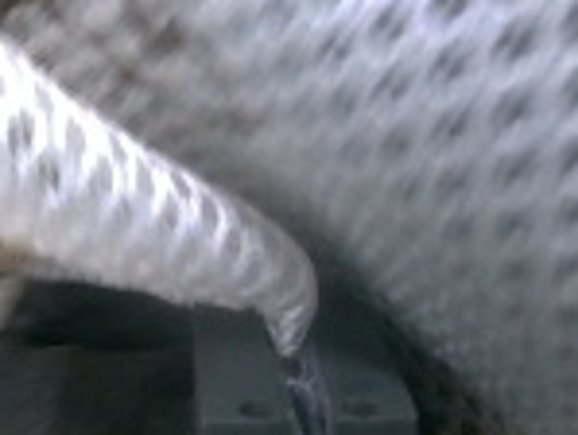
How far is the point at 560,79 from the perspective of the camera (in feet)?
0.23

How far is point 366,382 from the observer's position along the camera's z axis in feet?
0.28

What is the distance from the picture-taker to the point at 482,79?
0.07m

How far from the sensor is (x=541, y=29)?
0.230 feet

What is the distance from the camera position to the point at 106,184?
8.3 centimetres

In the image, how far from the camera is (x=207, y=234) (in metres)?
0.09

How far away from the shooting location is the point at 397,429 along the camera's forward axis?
7.9cm

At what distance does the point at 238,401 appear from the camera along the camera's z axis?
79 mm
